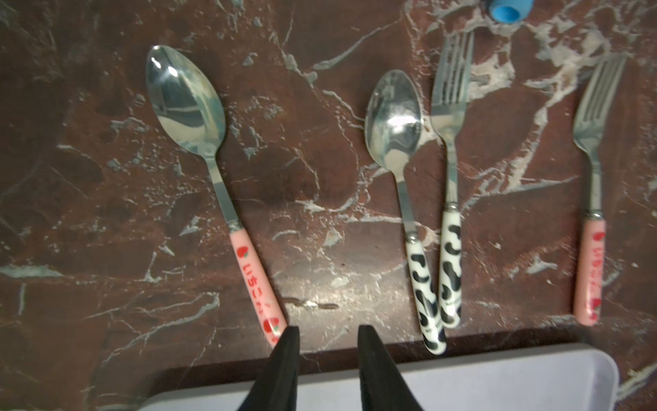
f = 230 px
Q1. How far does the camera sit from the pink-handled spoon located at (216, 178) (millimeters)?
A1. 141 mm

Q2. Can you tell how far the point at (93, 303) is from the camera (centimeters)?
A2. 15.3 cm

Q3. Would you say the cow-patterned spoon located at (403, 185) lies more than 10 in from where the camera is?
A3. No

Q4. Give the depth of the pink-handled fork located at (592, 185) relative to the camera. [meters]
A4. 0.163 m

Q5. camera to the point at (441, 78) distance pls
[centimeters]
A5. 14.4 cm

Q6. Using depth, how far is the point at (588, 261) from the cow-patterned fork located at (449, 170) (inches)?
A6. 5.0 in

